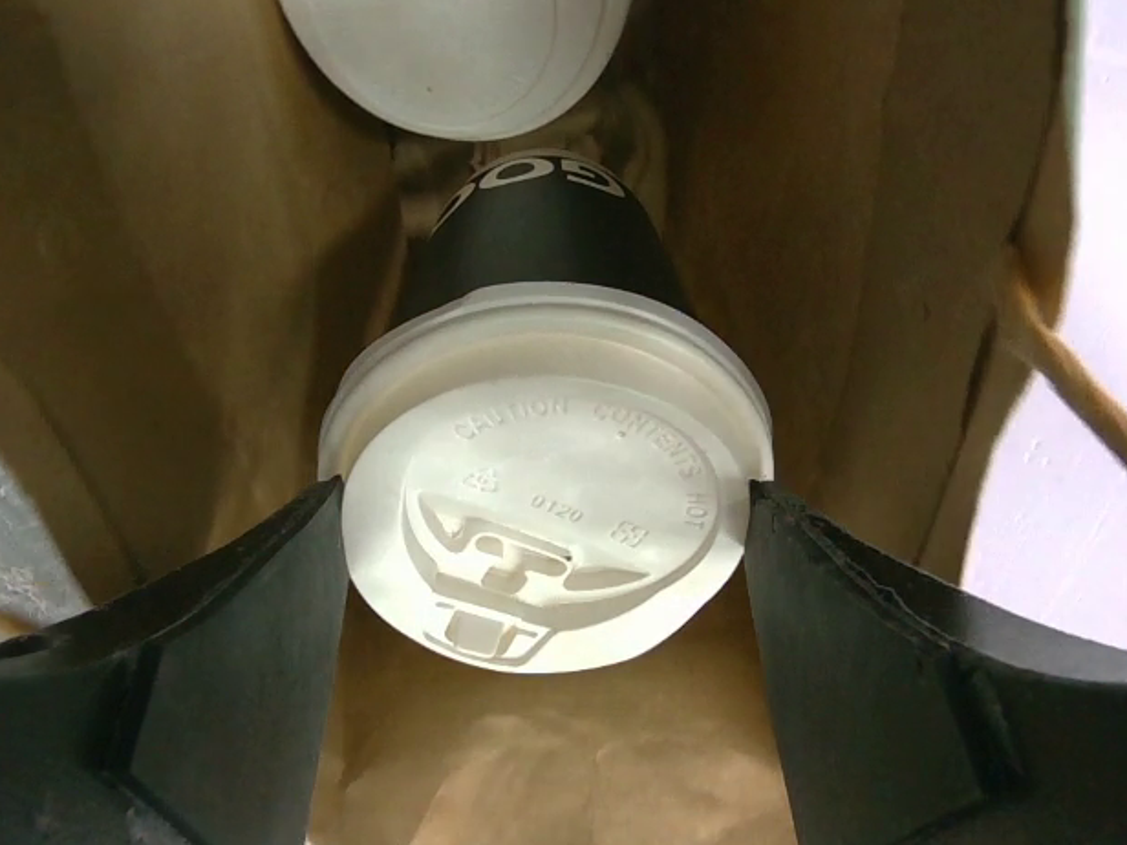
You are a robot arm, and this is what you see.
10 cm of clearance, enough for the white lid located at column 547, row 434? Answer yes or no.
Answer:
yes
